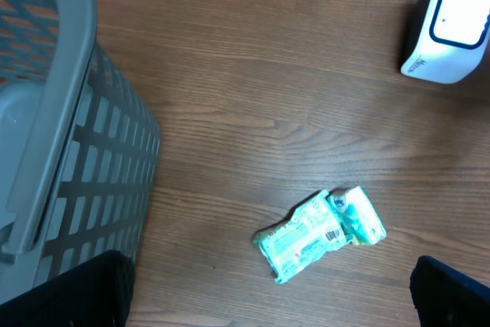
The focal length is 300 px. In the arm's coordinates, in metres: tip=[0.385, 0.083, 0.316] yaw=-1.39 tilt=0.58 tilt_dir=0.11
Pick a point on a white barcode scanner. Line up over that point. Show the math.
White barcode scanner: at (453, 23)
Spot straight below the gripper: (257, 215)
Error right in the image ≈ 0.245 m
Error up in the image ≈ 0.250 m
Image right, in the arm's axes = (cos(yaw), sin(yaw)) = (cos(-1.39), sin(-1.39)) = (0.180, -0.984)
Image up, in the arm's axes = (-sin(yaw), cos(yaw)) = (0.984, 0.180)
Move = error right × image right + error up × image up = 0.245 × (0.180, -0.984) + 0.250 × (0.984, 0.180) = (0.290, -0.196) m
New position = tip + move = (0.385, 0.083) + (0.290, -0.196) = (0.675, -0.113) m
Distance to move = √(0.290² + (-0.196)²) = 0.350 m
Lined up before moving (within 0.02 m)? 0.350 ≥ 0.02, so no
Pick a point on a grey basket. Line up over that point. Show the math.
Grey basket: at (70, 130)
Spot straight below the gripper: (257, 215)
Error right in the image ≈ -0.104 m
Error up in the image ≈ 0.058 m
Image right, in the arm's axes = (cos(yaw), sin(yaw)) = (cos(-1.39), sin(-1.39)) = (0.180, -0.984)
Image up, in the arm's axes = (-sin(yaw), cos(yaw)) = (0.984, 0.180)
Move = error right × image right + error up × image up = -0.104 × (0.180, -0.984) + 0.058 × (0.984, 0.180) = (0.038, 0.113) m
New position = tip + move = (0.385, 0.083) + (0.038, 0.113) = (0.423, 0.196) m
Distance to move = √(0.038² + 0.113²) = 0.119 m
Lined up before moving (within 0.02 m)? 0.119 ≥ 0.02, so no
